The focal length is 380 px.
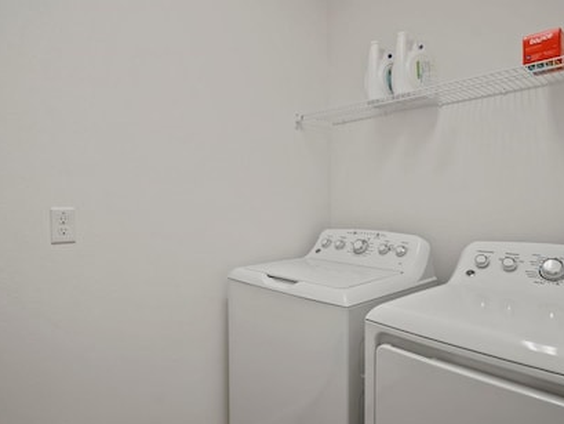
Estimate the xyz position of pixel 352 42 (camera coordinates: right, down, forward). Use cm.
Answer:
(39, -94, 213)

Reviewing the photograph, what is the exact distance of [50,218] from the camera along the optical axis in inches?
50.0

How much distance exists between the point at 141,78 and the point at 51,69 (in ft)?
1.03

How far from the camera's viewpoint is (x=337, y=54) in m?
2.22

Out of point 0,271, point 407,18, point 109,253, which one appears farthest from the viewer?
point 407,18

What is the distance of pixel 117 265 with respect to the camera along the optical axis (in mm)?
1425

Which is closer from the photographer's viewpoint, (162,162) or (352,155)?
(162,162)

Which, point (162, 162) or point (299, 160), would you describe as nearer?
point (162, 162)

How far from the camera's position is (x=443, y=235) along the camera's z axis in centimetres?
176

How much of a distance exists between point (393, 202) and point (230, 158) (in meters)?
0.85

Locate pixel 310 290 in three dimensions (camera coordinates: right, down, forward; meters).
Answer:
(0.10, 0.27, 1.31)

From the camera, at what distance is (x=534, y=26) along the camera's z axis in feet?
4.91

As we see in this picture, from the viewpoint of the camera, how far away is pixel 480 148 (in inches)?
64.9

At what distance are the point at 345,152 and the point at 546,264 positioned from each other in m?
1.15

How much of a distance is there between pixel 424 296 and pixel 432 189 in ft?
2.39

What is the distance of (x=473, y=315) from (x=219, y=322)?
1.09m

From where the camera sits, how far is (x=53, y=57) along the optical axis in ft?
4.18

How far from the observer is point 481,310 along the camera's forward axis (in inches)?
42.4

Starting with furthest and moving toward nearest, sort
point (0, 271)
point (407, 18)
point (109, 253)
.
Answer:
point (407, 18), point (109, 253), point (0, 271)

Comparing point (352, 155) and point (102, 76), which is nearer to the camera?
point (102, 76)

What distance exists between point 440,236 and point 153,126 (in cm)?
135

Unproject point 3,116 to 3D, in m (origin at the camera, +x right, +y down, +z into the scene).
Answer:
(-0.88, -0.30, 1.18)

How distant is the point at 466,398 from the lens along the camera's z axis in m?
0.92
